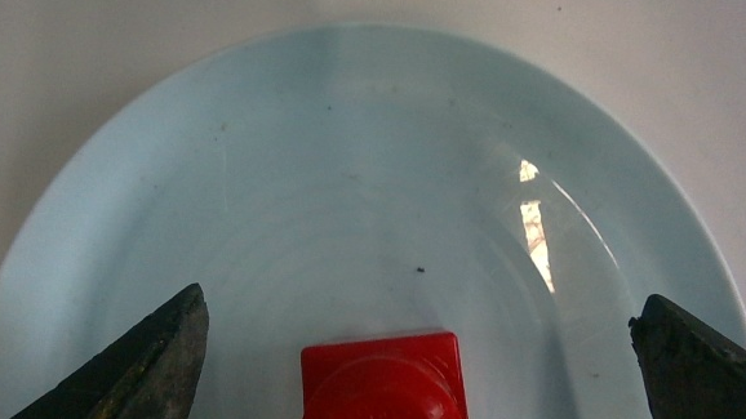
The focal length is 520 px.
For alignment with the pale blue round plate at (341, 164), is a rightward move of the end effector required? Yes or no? no
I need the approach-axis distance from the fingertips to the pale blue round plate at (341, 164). 0.053 m
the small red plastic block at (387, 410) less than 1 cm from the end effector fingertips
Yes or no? no
